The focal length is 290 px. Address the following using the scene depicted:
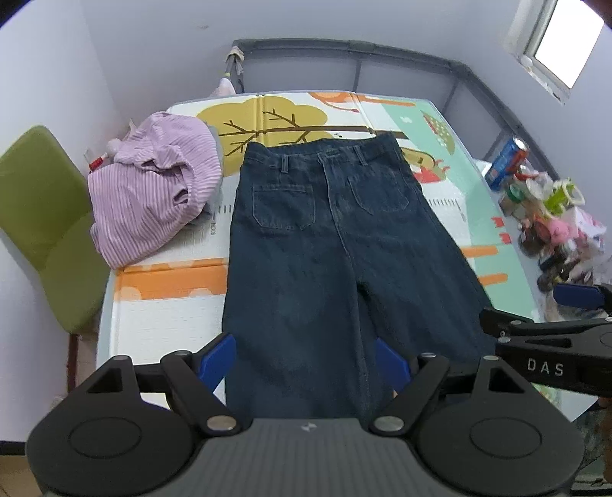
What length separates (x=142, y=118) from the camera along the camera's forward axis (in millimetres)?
1638

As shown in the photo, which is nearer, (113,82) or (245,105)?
(245,105)

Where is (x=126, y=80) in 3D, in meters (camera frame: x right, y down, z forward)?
(-1.213, -1.204, 1.329)

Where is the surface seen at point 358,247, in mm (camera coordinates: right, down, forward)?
(82, -26, 478)

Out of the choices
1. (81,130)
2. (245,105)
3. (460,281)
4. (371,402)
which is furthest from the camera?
(81,130)

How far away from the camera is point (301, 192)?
0.55 metres

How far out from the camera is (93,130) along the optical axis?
134.2 centimetres

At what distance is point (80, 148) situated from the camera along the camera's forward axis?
1.25 meters

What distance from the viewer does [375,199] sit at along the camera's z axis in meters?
0.55

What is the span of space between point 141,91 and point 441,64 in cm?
204.5

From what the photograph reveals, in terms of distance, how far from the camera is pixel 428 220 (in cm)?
54.7

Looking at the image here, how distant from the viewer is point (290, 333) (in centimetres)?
42.5

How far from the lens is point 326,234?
497 mm

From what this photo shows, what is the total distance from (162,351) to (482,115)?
6.297 ft

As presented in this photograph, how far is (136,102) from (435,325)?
2.15 m

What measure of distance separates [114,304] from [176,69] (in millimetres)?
1689

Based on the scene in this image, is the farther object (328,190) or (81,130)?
(81,130)

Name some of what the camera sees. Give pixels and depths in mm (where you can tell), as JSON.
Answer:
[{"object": "green chair", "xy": [41, 226]}, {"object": "crumpled purple striped garment", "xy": [157, 190], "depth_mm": 434}, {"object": "grey rail", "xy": [344, 47], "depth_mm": 1420}]
